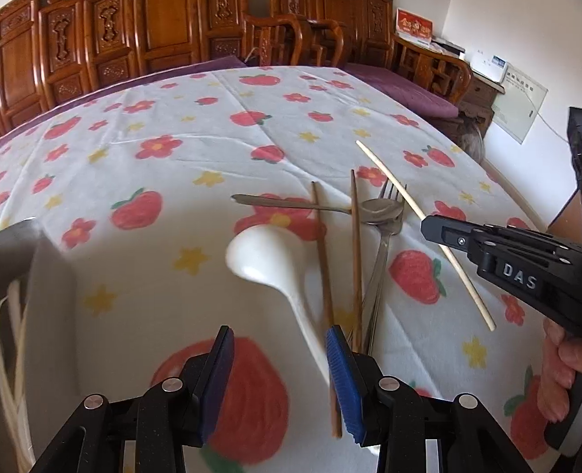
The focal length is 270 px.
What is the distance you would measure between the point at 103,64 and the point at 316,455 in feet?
4.330

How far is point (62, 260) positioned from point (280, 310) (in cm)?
16.0

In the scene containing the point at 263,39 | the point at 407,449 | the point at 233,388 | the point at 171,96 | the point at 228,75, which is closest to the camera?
the point at 407,449

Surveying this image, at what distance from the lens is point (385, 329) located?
16.4 cm

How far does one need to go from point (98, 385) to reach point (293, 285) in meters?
0.138

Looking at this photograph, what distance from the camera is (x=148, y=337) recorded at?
0.142 metres

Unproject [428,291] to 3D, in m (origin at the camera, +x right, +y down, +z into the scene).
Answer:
(0.106, 0.040, 0.188)

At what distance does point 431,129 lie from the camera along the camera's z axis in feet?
1.359

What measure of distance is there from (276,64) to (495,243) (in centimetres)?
87.8

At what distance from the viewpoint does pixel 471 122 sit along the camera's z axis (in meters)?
1.255

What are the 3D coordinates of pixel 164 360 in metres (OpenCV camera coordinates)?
(-0.074, 0.071, 0.134)

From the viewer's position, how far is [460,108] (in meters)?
1.113

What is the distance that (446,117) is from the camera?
0.906 metres

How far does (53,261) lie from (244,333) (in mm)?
137

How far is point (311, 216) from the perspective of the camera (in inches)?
8.79

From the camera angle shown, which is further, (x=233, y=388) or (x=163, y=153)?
(x=163, y=153)

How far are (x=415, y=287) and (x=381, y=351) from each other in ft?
0.201

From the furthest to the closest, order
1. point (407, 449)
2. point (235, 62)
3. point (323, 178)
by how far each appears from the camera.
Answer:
1. point (235, 62)
2. point (323, 178)
3. point (407, 449)

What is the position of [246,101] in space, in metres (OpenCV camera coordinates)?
(-0.066, -0.207, 0.378)

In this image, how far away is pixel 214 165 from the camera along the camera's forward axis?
25.8 cm

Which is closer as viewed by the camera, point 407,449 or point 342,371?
point 407,449

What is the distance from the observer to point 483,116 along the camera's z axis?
1.221 metres

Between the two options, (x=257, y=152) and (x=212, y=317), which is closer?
(x=212, y=317)
